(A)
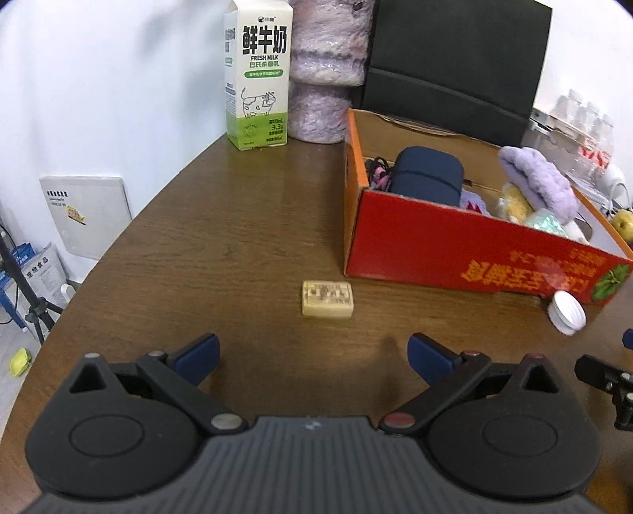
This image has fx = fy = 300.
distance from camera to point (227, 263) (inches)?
About 8 inches

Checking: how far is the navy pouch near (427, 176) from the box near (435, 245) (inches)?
About 4 inches

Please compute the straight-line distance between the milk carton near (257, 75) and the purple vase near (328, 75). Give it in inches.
About 4 inches

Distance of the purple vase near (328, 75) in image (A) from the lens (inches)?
About 13 inches

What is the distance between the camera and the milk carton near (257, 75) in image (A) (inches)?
About 12 inches

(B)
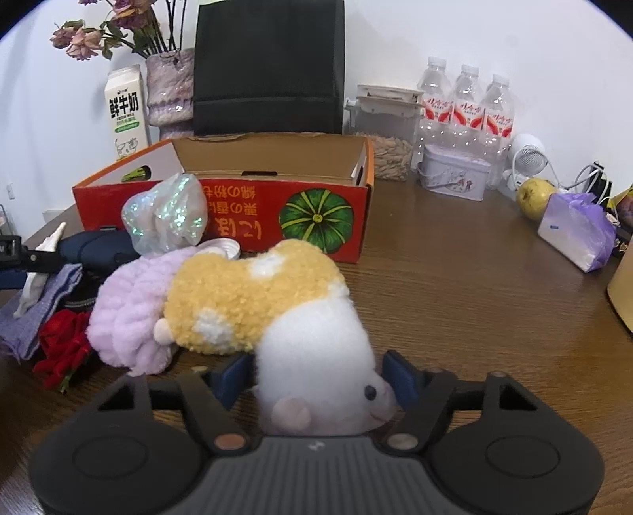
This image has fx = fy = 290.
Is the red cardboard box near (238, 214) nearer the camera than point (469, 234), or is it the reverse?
The red cardboard box near (238, 214)

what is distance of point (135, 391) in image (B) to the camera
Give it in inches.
About 3 inches

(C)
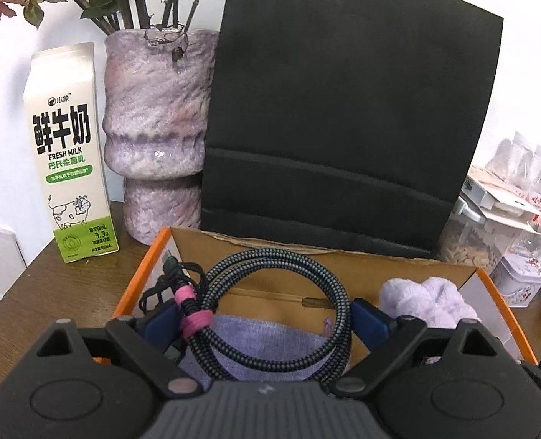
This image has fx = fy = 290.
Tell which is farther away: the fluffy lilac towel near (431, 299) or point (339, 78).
Point (339, 78)

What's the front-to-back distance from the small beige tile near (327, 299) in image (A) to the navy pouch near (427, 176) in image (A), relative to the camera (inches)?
About 3 inches

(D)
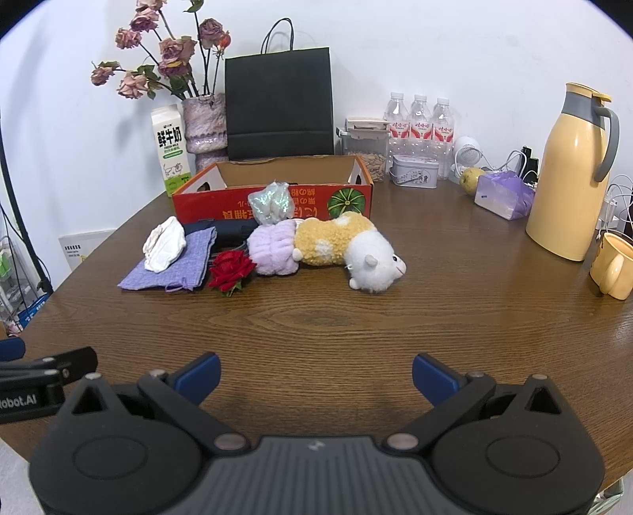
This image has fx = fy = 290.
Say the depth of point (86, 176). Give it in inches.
About 30 inches

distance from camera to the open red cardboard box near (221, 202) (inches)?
About 17 inches

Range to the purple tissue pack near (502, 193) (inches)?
About 19 inches

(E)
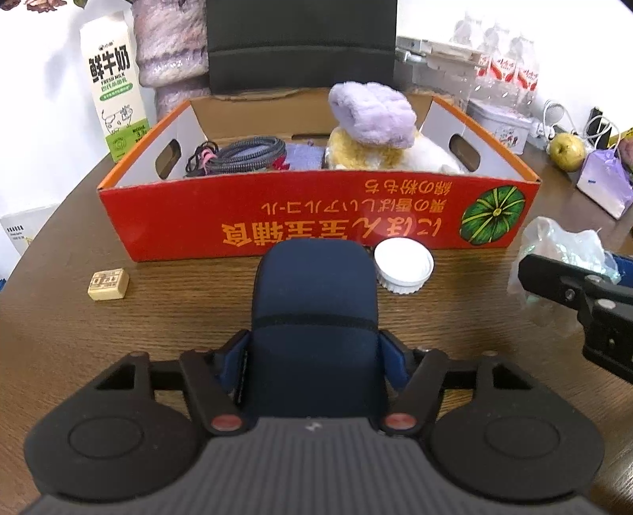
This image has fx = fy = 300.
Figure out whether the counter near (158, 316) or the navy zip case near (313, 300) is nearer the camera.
The navy zip case

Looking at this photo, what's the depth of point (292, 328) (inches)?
About 5 inches

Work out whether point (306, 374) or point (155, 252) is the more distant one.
Point (155, 252)

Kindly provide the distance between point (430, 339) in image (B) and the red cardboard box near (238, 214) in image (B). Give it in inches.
About 7 inches

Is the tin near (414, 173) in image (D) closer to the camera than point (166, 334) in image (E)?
No

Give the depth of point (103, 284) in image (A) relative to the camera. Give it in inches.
About 7 inches

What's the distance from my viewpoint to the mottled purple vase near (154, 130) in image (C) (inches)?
About 9 inches

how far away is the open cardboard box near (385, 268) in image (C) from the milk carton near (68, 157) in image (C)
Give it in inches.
About 13 inches

